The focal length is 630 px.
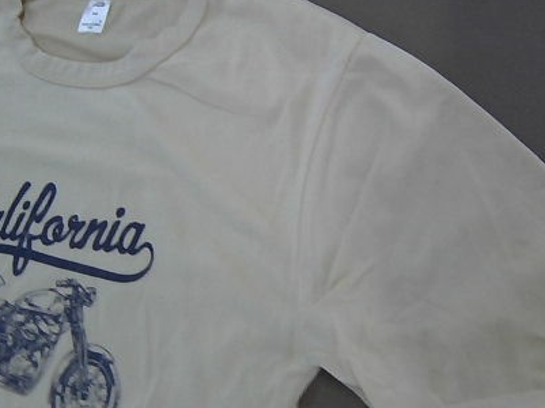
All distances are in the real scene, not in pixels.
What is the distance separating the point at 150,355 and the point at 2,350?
11.8 centimetres

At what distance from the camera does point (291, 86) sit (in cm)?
36.2

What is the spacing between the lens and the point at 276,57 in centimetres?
37.3

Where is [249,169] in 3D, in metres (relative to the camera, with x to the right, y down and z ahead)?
(-0.013, -0.020, 0.365)

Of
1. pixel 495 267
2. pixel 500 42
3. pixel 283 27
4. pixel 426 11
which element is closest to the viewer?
pixel 495 267

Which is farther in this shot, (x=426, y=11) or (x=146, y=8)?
(x=146, y=8)

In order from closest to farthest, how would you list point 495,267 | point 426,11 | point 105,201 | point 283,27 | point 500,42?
point 495,267 → point 500,42 → point 426,11 → point 283,27 → point 105,201

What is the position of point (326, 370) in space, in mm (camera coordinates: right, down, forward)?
(28, 86, 324)

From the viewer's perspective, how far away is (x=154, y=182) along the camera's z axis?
39.5 centimetres

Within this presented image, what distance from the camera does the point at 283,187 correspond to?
1.155 ft

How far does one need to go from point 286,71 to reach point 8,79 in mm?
227

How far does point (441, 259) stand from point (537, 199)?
55 millimetres

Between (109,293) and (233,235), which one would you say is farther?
(109,293)

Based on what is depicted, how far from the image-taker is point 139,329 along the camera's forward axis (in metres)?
0.38

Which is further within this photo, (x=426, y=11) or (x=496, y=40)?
(x=426, y=11)

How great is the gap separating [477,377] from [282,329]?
0.10m

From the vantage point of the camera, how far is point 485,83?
1.032 ft

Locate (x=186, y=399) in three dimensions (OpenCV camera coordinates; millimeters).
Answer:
(-47, 109, 356)

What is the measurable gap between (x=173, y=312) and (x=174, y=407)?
53 millimetres

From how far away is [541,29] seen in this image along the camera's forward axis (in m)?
0.31

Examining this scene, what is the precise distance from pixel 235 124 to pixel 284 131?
1.33 inches

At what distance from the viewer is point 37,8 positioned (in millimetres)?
479

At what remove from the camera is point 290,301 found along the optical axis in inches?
12.91
